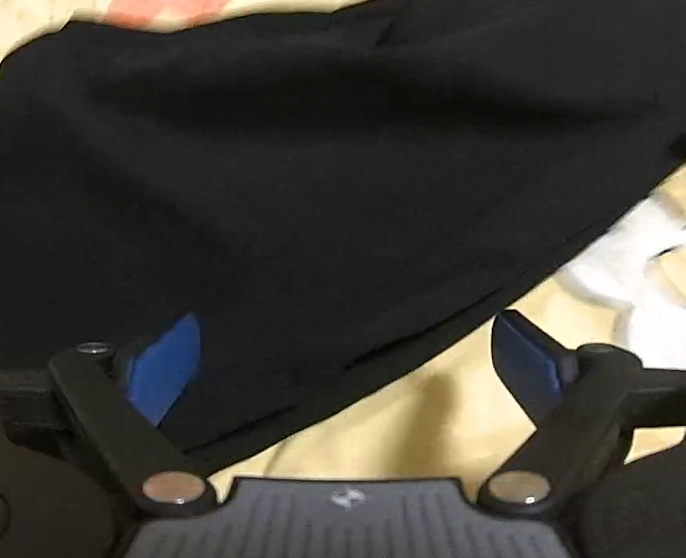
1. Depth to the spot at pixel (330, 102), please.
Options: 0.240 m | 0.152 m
0.240 m
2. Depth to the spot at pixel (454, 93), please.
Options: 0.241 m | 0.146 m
0.241 m
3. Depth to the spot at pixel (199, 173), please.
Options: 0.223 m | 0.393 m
0.223 m
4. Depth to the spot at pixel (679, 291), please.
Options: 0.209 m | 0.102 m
0.209 m
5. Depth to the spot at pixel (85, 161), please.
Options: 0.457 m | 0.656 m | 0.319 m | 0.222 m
0.222 m
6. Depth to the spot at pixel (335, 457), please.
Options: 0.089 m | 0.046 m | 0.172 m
0.172 m
